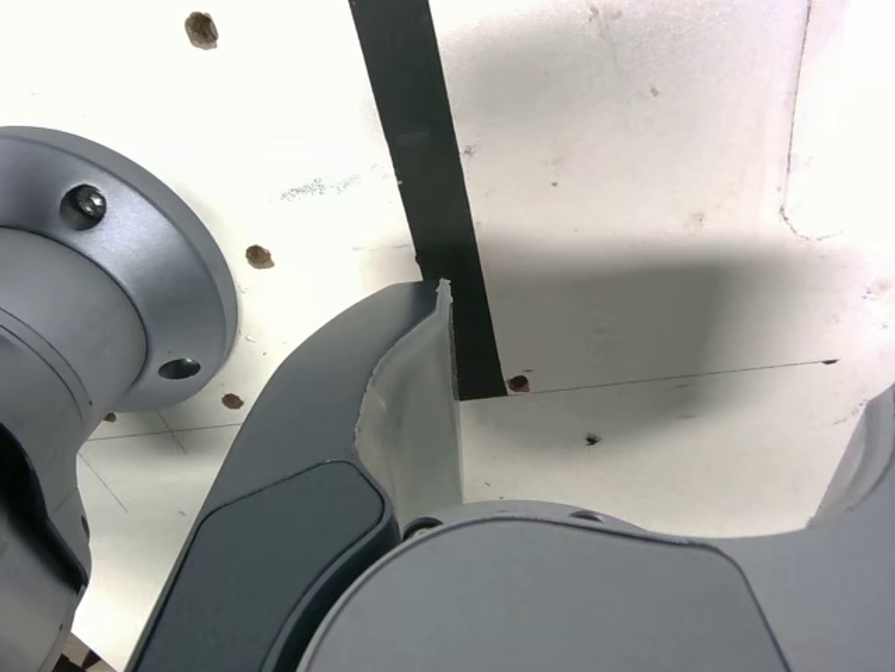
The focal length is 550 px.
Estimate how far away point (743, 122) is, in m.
0.15
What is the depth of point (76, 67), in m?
0.15
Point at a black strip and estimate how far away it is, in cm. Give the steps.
Position in the image: (427, 182)
Edges: (403, 203), (464, 188)
Size in pixels = √((464 - 403)² + (203 - 188)²) = 63 px
Actual size ≈ 1.9 cm
Distance = focal length · actual size / size in pixels = 550 · 1.9 / 63 = 16.6 cm
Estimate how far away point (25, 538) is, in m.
0.13
